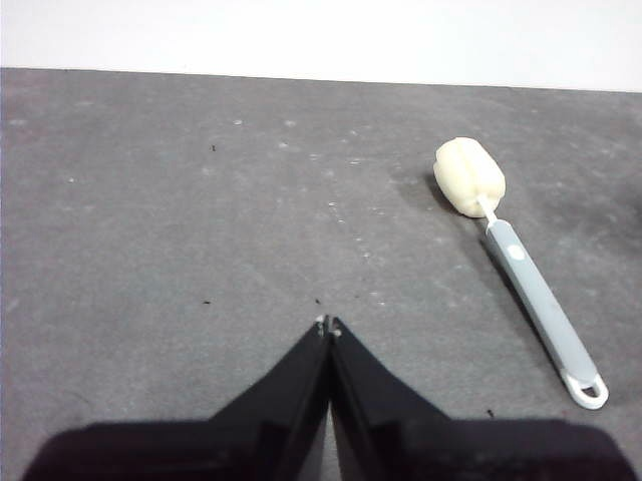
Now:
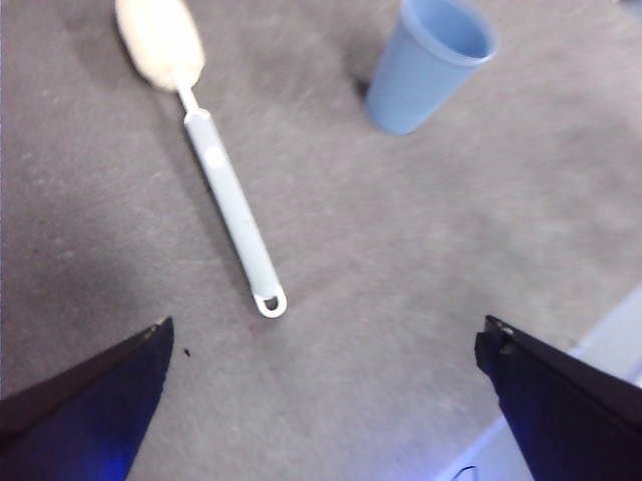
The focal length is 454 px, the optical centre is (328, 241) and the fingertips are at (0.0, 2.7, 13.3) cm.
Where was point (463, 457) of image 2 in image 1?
out of view
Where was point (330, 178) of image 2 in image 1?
[639, 299]
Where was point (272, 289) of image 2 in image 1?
[588, 374]
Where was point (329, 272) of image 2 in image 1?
out of view
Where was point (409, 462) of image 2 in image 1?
out of view
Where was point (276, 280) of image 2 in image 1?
[592, 365]
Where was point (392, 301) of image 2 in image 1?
out of view
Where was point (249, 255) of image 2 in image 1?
[557, 334]
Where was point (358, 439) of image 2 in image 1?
out of view
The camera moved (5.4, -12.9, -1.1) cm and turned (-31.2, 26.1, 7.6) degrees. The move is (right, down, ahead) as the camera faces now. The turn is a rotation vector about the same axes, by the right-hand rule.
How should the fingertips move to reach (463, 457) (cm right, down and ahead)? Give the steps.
Same point in image 1: out of view, so can't triangulate
Estimated depth ≈ 31.7 cm
Right of the camera = (x − centre x) × depth / focal length = (463 − 328) × 31.7 / 454 = 9.4 cm
Down from the camera = (y − centre y) × depth / focal length = (457 − 241) × 31.7 / 454 = 15.1 cm
Offset = (right, down, depth) − fingertips = (9.4, 15.1, 31.7) − (0.0, 2.7, 13.3) = (9.4, 12.4, 18.4) cm
If I closed now, would that point be between the fingertips? no
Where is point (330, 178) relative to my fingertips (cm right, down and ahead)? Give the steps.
Same point in image 1: (639, 299)
Lens distortion: small
Without the rotation = (639, 299) rotated by (31.2, -26.1, -7.6) degrees = (395, 22)
Parallax in y = 22 − 178 = -156 px
Pixels from centre = 22 − 241 = -219 px
Depth = (focal length × move down − pixels from centre × move ahead) / parallax = (454 × (-12.9) − (-219) × (-1.1)) / (-156) = (-5856.6 − 240.9) / (-156) = -6097.5 / (-156) = 39.1 cm
Right of the camera = (x − centre x) × depth / focal length = (330 − 328) × 39.1 / 454 = 0.2 cm
Down from the camera = (y − centre y) × depth / focal length = (178 − 241) × 39.1 / 454 = -5.4 cm
Offset = (right, down, depth) − fingertips = (0.2, -5.4, 39.1) − (0.0, 2.7, 13.3) = (0.2, -8.1, 25.8) cm
If I closed now, would that point be between the fingertips? no
